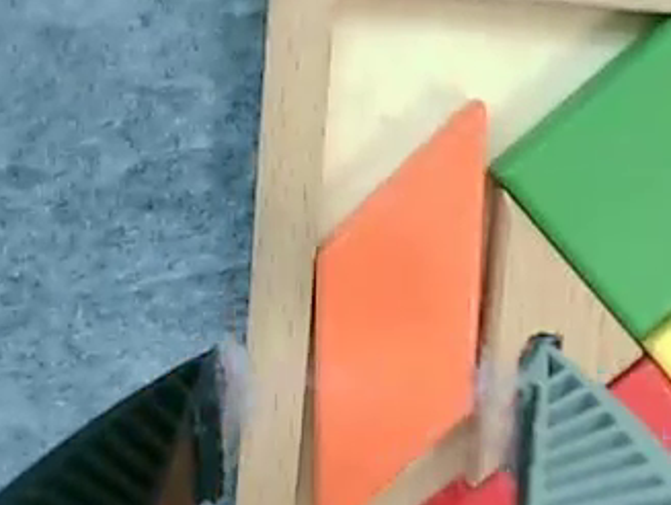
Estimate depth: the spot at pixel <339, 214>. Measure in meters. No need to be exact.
It's 0.15 meters away.

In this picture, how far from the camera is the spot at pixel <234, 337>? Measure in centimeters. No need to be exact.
Somewhere near 15 centimeters.

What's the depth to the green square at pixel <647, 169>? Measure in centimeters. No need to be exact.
Roughly 14 centimeters from the viewpoint.

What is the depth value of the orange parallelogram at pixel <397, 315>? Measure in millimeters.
I'd say 145 millimeters.

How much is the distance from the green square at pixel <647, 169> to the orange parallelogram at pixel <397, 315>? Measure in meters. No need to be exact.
About 0.04 meters, straight-line.

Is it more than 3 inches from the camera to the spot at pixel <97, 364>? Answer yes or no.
Yes

